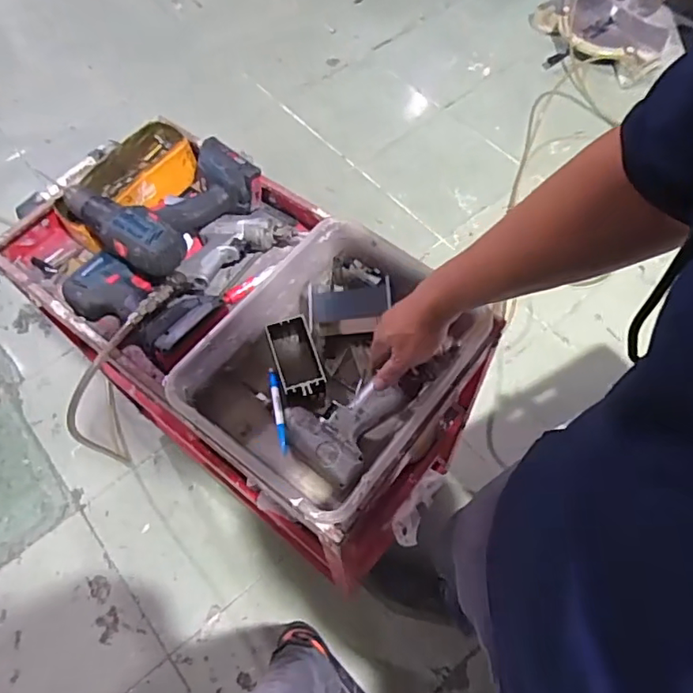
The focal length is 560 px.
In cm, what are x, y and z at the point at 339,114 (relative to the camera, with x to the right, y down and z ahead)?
(-2.5, -81.3, 196.0)

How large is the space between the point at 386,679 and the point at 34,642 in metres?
0.77

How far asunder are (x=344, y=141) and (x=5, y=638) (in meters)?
1.66

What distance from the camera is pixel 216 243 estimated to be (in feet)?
2.70

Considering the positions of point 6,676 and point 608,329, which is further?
point 608,329

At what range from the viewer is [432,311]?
0.55m

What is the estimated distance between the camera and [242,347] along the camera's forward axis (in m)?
0.75

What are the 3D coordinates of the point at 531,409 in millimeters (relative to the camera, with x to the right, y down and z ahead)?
(469, 160, 1417)

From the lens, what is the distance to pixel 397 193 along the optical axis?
1781mm

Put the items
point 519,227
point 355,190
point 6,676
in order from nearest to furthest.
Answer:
1. point 519,227
2. point 6,676
3. point 355,190

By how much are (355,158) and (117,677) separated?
157.7 cm

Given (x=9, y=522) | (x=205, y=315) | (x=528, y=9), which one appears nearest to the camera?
(x=205, y=315)

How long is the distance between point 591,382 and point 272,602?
932 mm

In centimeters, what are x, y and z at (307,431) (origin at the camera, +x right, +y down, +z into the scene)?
(-4.6, 10.1, 66.2)

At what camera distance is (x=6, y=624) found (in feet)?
4.05

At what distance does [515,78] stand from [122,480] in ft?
6.14

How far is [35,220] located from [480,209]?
127.0 cm

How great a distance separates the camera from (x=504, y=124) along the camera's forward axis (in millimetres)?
1893

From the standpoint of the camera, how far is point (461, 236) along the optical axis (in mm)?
1676

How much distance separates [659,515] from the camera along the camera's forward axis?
0.23 m

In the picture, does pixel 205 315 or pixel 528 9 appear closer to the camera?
pixel 205 315

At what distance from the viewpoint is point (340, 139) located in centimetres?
189.1
